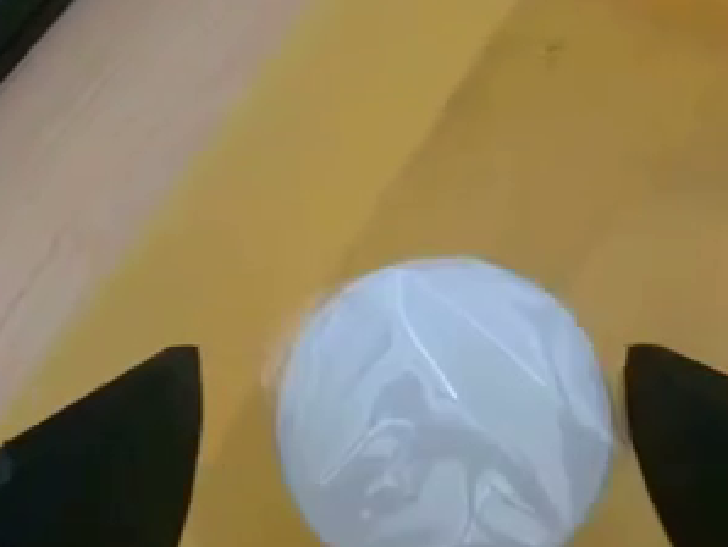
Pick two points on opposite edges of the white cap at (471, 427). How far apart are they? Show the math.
Physical size: about 4.3 cm
Edges: (277, 427), (611, 427)
Size in pixels = 611 - 277 = 334 px
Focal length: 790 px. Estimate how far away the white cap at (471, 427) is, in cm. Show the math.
Depth = focal length * physical size / size in pixels = 790 * 4.3 / 334 = 10.2 cm
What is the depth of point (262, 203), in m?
0.16
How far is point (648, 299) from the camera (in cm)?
17.2
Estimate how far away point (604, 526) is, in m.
0.16
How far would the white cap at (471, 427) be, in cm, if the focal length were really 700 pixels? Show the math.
Depth = focal length * physical size / size in pixels = 700 * 4.3 / 334 = 9.0 cm
